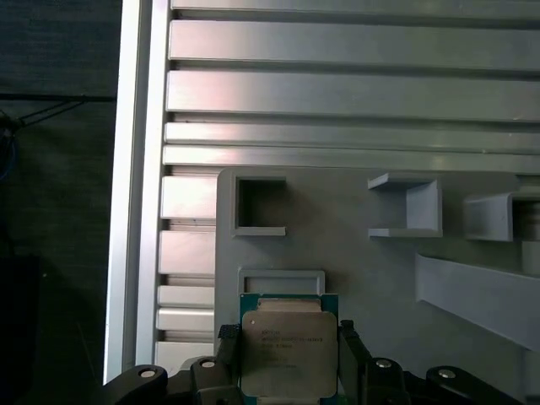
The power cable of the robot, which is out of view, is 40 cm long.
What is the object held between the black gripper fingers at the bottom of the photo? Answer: A computer processor (CPU)
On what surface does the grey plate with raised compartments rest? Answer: It rests on a silver metal surface with parallel grooves.
Find the distance between the surface at 170,287 and the camera. Roughly is fine. Spell it out. Answer: Ten inches
Which object lies further away from the lens, the shallow framed pocket at 279,283 or the dark floor at 51,210? Answer: The dark floor
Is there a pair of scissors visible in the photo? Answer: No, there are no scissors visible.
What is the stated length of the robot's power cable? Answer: 40 cm
